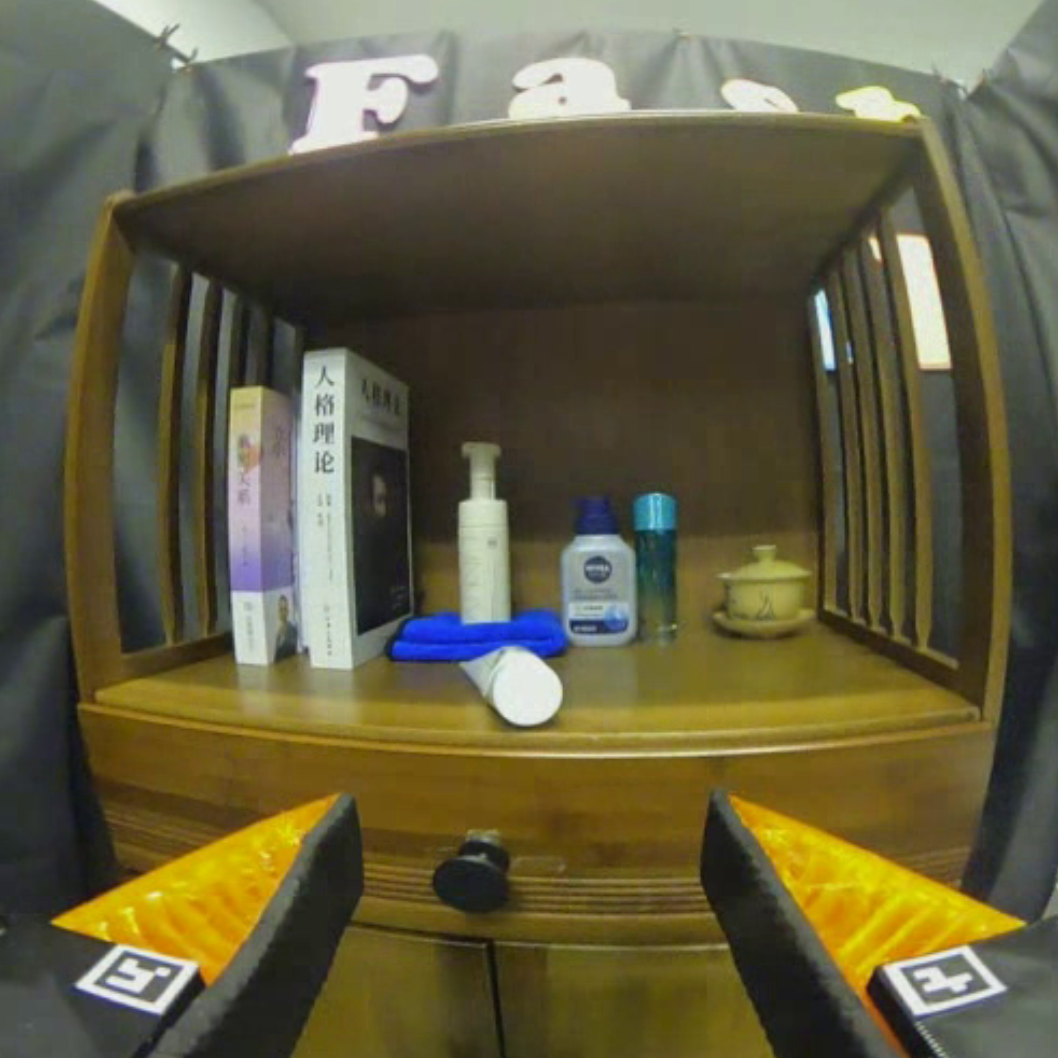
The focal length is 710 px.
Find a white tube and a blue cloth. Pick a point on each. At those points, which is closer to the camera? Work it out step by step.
White tube: pixel (509, 675), depth ~ 35.2 cm
Blue cloth: pixel (434, 636), depth ~ 53.2 cm
Compare the depths: 35.2 < 53.2
Closer to the camera: white tube
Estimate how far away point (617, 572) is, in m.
0.57
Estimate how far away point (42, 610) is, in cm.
79.0
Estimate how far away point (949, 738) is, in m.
0.30
